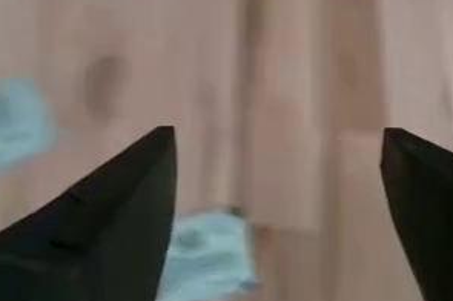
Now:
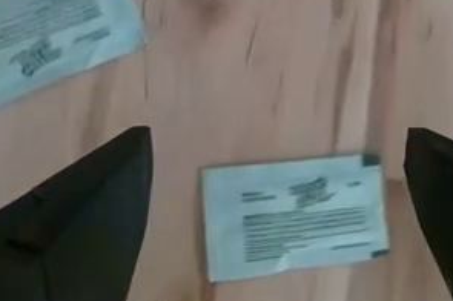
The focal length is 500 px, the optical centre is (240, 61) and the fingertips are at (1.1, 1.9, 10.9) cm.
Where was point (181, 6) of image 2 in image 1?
[82, 110]
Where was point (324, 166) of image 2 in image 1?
[197, 221]
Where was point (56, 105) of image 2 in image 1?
out of view
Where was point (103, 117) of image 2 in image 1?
[24, 198]
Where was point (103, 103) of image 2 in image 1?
[23, 188]
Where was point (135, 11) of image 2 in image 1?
[47, 117]
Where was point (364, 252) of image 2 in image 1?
[234, 285]
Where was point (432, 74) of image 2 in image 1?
[279, 143]
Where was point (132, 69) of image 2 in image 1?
[46, 160]
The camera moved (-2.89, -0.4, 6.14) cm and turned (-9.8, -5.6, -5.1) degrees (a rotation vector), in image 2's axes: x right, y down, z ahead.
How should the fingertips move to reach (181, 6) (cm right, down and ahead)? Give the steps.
Match in image 1: (82, 110)
Lens distortion: small
With the camera's turn undone = (82, 110) rotated by (9.8, 5.6, 5.1) degrees = (134, 12)
Parallax in x = 134 - 181 = -47 px
Pixels from centre = 134 - 240 = -106 px
Depth = (focal length * move right - pixels from centre * move ahead) / parallax = (500 * (-2.89) - (-106) * 6.14) / (-47) = (-1445 - (-650.84)) / (-47) = -794.16 / (-47) = 16.9 cm
Right of the camera = (x - centre x) * depth / focal length = (181 - 240) * 16.9 / 500 = -2.0 cm
Down from the camera = (y - centre y) * depth / focal length = (6 - 61) * 16.9 / 500 = -1.9 cm
Offset = (right, down, depth) - fingertips = (-2.0, -1.9, 16.9) - (1.1, 1.9, 10.9) = (-3.1, -3.8, 6.0) cm
If I closed now, would that point be between the fingertips? no
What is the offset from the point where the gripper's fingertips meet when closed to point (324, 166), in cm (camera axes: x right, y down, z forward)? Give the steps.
Match in image 1: (197, 221)
Lens distortion: small
With the camera's turn undone = (197, 221) rotated by (9.8, 5.6, 5.1) degrees = (237, 128)
Parallax in x = 237 - 324 = -87 px
Pixels from centre = 237 - 240 = -3 px
Depth = (focal length * move right - pixels from centre * move ahead) / parallax = (500 * (-2.89) - (-3) * 6.14) / (-87) = (-1445 - (-18.42)) / (-87) = -1426.58 / (-87) = 16.4 cm
Right of the camera = (x - centre x) * depth / focal length = (324 - 240) * 16.4 / 500 = 2.8 cm
Down from the camera = (y - centre y) * depth / focal length = (166 - 61) * 16.4 / 500 = 3.4 cm
Offset = (right, down, depth) - fingertips = (2.8, 3.4, 16.4) - (1.1, 1.9, 10.9) = (1.7, 1.5, 5.5) cm
If I closed now, would that point be between the fingertips? no
